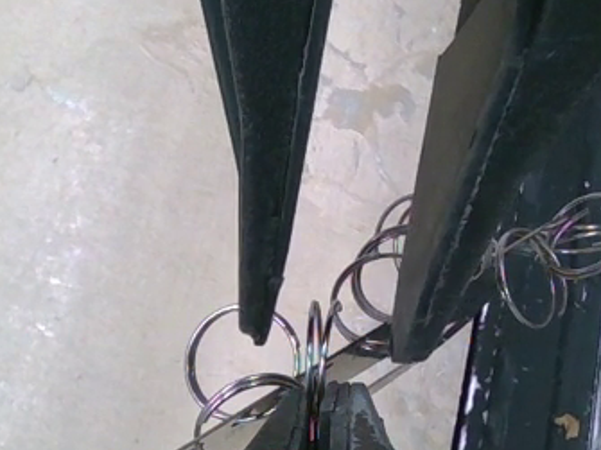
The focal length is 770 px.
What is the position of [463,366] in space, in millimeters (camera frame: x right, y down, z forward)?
(80, 69, 366)

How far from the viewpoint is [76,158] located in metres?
0.409

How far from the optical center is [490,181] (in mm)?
106

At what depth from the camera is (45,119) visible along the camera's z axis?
41.7cm

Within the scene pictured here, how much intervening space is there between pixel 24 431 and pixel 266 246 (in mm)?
286

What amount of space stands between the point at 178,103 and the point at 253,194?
0.320m

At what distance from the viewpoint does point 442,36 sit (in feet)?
1.425

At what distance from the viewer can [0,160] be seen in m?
0.409

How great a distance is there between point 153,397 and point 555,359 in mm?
192

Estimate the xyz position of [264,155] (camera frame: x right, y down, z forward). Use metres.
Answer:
(-0.005, -0.009, 0.107)

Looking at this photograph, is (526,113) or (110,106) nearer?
(526,113)

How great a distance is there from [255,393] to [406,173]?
0.138 metres

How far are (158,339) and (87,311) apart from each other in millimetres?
38

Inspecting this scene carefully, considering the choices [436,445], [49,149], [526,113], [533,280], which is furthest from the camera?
[49,149]

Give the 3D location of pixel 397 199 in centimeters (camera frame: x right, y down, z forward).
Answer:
(5.0, -1.3, 39.5)

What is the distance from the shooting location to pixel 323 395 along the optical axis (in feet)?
0.454

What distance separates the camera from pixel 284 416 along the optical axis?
12.2 cm

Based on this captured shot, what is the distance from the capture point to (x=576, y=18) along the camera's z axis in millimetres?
92

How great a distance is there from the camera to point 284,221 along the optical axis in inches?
4.46

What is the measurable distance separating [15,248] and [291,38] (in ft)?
1.072

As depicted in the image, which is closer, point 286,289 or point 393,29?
point 286,289

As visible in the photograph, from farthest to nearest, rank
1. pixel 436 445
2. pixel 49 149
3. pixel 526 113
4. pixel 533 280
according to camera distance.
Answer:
pixel 49 149 > pixel 533 280 > pixel 436 445 > pixel 526 113

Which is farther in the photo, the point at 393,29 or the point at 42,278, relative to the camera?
the point at 393,29
